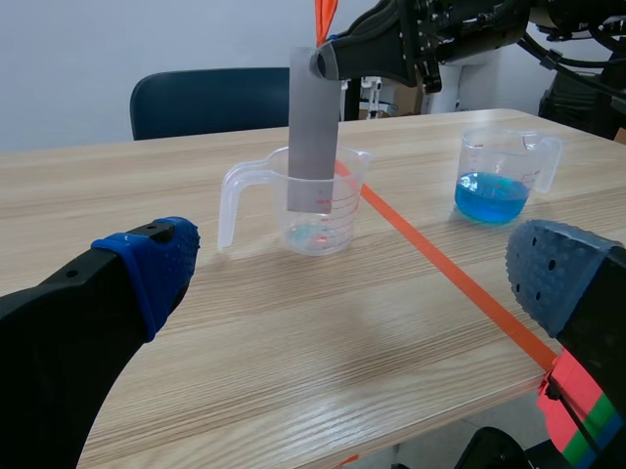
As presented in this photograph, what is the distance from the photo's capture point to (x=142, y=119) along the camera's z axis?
0.73 metres

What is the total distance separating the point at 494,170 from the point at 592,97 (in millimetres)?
2256

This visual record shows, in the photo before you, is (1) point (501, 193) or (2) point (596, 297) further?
(1) point (501, 193)

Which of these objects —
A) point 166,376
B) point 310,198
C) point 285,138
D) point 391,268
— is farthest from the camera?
point 285,138

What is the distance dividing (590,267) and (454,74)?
8.788 ft

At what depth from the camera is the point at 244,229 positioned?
413mm

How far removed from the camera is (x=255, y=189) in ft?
1.63

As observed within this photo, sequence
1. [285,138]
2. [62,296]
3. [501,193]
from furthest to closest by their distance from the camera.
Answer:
1. [285,138]
2. [501,193]
3. [62,296]

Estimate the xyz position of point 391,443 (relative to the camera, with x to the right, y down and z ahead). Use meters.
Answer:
(0.044, 0.119, 0.225)

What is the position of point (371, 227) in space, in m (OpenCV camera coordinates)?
(0.060, -0.016, 0.425)

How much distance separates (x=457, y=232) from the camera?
422 mm

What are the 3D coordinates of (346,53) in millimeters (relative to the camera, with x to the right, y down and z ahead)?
(20, -126, 255)

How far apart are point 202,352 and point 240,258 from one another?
0.377ft

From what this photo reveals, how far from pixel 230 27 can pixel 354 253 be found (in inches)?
55.82

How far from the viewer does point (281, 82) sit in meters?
0.84

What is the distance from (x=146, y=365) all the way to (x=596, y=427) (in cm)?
28.6

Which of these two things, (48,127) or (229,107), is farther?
(48,127)

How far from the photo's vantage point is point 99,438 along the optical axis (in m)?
0.22

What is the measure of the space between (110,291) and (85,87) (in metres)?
1.60

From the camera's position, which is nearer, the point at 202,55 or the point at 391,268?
the point at 391,268

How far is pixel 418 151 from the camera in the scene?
633mm

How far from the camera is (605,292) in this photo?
8.4 centimetres

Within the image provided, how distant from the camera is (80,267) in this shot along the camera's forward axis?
83 millimetres
